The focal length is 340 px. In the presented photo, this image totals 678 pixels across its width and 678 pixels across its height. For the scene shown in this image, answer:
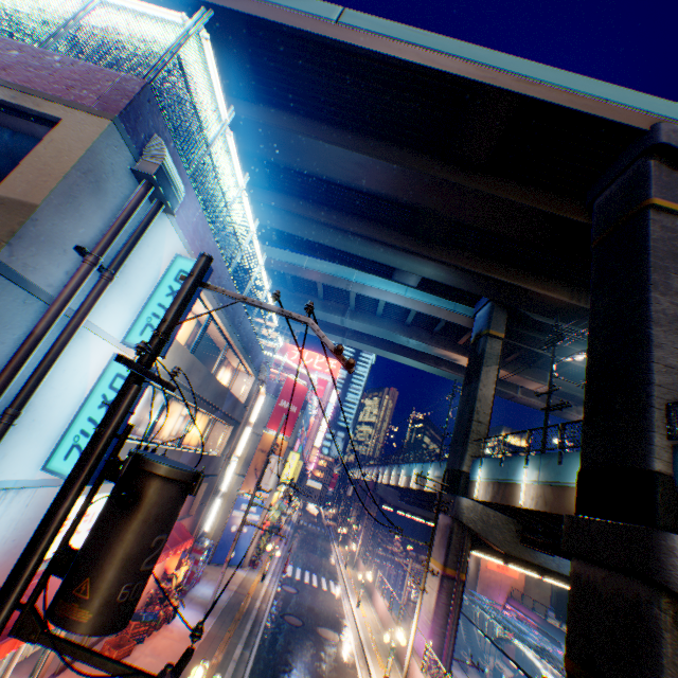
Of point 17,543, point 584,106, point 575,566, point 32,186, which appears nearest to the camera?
point 32,186

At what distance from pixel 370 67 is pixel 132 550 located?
68.7 feet

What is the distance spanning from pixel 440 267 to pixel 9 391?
25.0m

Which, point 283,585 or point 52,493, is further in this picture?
point 283,585

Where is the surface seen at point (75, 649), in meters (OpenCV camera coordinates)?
(-2.66, 3.14, 3.42)

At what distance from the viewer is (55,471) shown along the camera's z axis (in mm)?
6566

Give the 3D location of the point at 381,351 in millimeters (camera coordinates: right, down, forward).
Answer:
(5237, 1487, 41375)

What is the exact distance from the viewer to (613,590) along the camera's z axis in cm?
983

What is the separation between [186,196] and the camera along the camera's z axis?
26.8 ft

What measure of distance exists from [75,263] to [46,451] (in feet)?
12.2

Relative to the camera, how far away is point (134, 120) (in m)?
6.01

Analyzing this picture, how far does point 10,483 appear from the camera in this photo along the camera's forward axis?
5.98 m

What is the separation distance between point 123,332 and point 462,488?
22.3 m

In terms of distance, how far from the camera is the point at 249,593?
20.2m

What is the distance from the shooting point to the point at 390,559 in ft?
171

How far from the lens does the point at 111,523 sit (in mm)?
3531

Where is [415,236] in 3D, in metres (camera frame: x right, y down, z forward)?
(5.78, -7.69, 25.50)

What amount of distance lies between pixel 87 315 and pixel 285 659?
17.7 m

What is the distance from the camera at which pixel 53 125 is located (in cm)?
564

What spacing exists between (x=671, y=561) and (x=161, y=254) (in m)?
14.9

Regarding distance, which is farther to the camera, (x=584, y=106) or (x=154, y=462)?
(x=584, y=106)

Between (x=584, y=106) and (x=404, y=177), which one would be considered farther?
(x=404, y=177)

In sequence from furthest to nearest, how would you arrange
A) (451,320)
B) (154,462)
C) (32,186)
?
(451,320)
(32,186)
(154,462)
